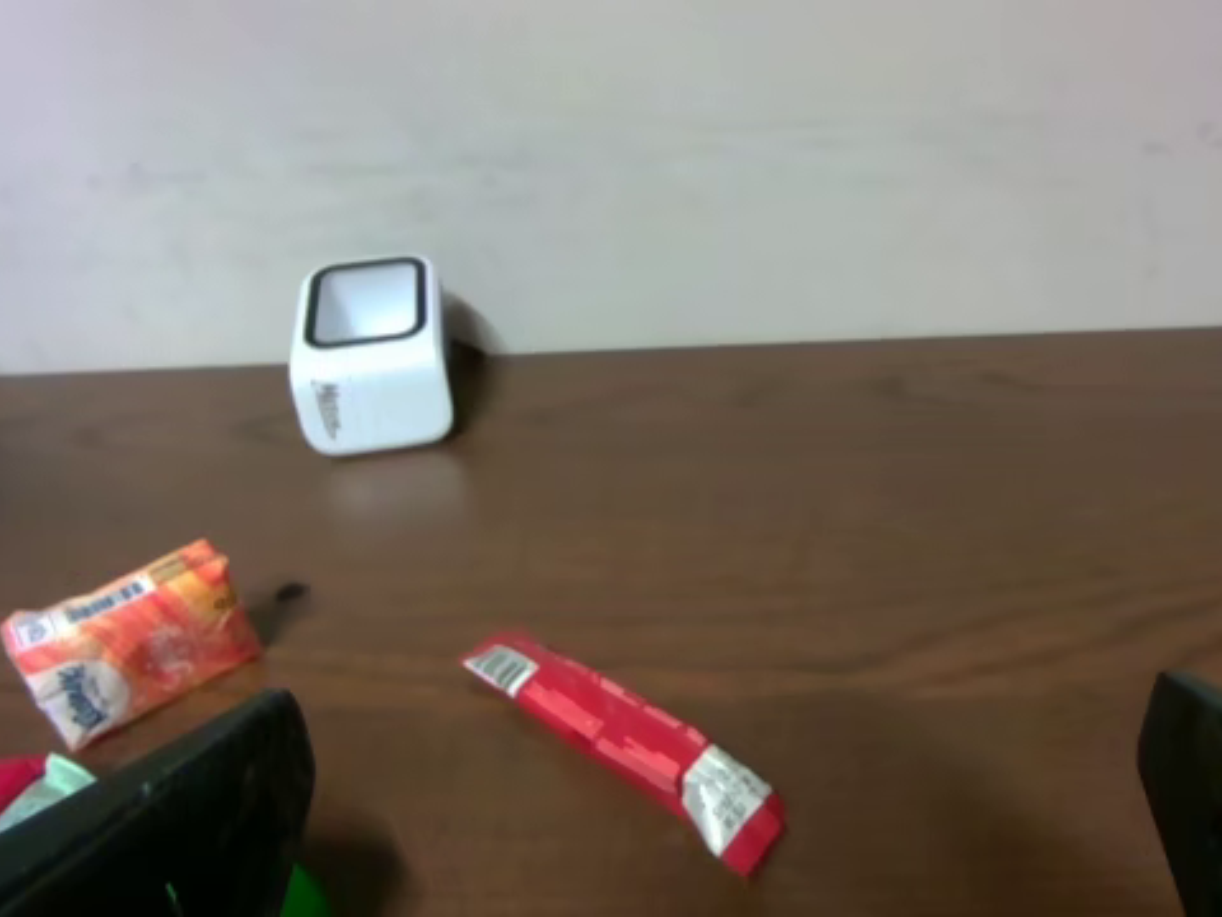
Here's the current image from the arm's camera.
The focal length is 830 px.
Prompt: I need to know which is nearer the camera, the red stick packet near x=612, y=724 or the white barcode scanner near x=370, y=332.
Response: the red stick packet

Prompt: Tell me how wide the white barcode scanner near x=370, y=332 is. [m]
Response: roughly 0.09 meters

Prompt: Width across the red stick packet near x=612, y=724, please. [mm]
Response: roughly 23 millimeters

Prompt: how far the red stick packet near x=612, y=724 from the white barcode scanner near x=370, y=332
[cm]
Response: roughly 32 centimeters

